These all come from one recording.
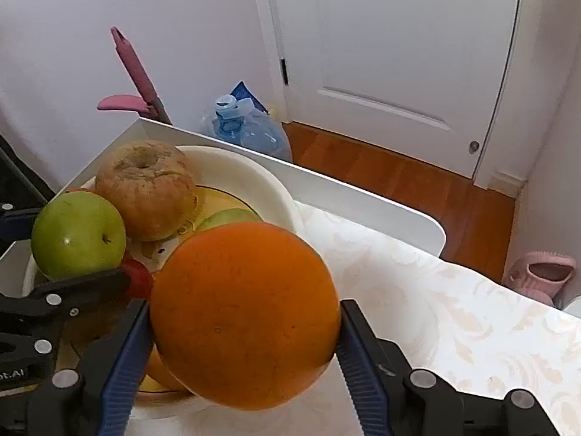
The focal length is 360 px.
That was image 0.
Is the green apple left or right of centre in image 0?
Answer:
left
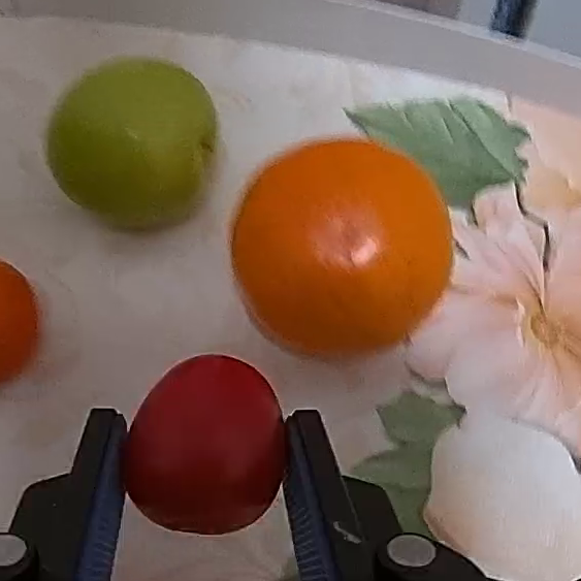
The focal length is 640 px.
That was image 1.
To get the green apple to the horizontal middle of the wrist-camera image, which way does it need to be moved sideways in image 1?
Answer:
right
